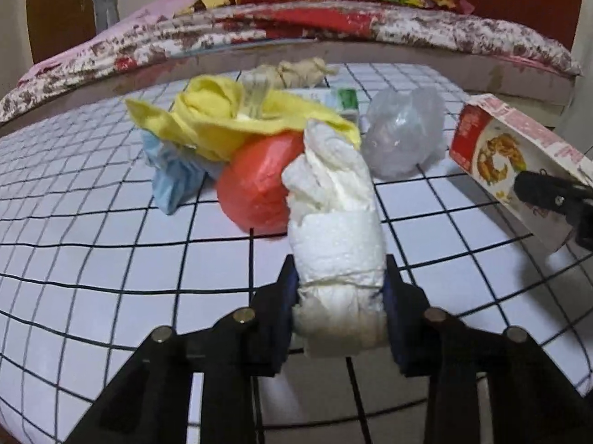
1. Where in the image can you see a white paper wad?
(333, 217)
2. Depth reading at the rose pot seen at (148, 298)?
not in this picture
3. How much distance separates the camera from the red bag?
5.8 inches
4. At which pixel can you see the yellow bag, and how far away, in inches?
(218, 117), 6.1 inches
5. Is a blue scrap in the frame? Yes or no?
yes
